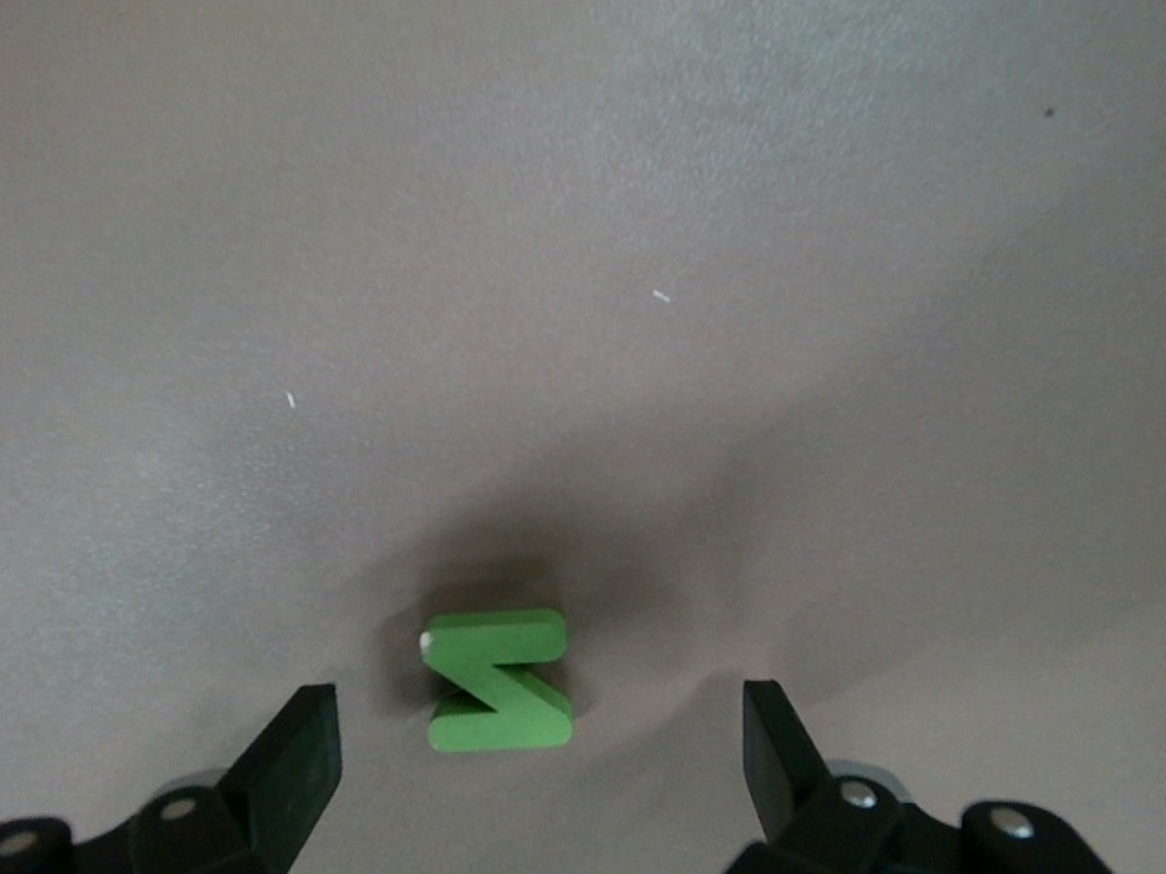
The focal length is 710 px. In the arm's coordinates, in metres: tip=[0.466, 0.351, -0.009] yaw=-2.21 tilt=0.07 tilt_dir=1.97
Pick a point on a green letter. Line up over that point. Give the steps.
Green letter: at (496, 681)
Spot straight below the gripper: (540, 696)
Gap right in the picture ≈ -0.008 m
Gap up in the picture ≈ 0.010 m
Picture right, in the arm's axes = (cos(yaw), sin(yaw)) = (cos(-2.21), sin(-2.21)) = (-0.597, -0.803)
Picture up, in the arm's axes = (-sin(yaw), cos(yaw)) = (0.803, -0.597)
Move = gap right · picture right + gap up · picture up = -0.008 · (-0.597, -0.803) + 0.010 · (0.803, -0.597) = (0.013, 0.000) m
Goal = tip + move = (0.466, 0.351) + (0.013, 0.000) = (0.479, 0.351) m
Distance to move = √(0.013² + 0.000²) = 0.013 m
Already lined up (within 0.02 m)? 0.013 < 0.02, so yes
